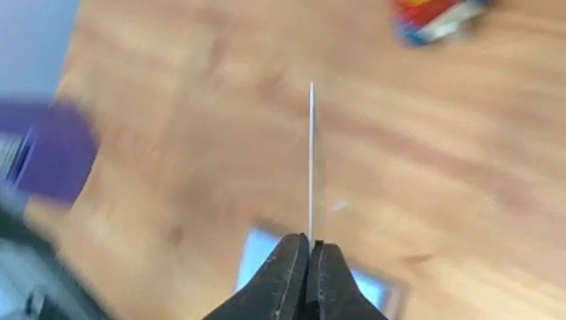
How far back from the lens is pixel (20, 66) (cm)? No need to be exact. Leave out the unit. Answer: 83
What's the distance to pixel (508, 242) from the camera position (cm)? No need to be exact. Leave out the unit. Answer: 33
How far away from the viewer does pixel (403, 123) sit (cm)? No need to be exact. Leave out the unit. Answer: 39
